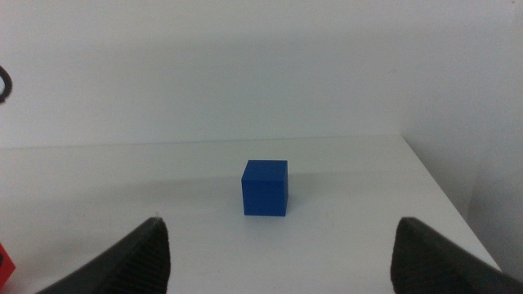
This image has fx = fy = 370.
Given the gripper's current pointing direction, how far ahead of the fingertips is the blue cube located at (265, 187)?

Approximately 28.3 centimeters

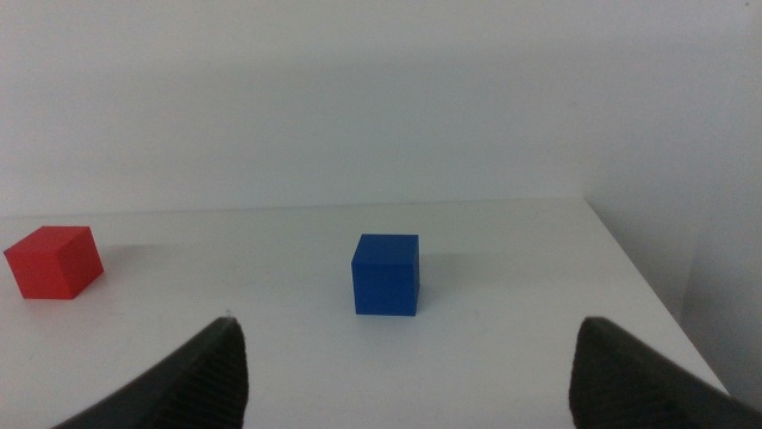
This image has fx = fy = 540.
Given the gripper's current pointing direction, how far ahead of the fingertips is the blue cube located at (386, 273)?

Approximately 28.3 centimeters

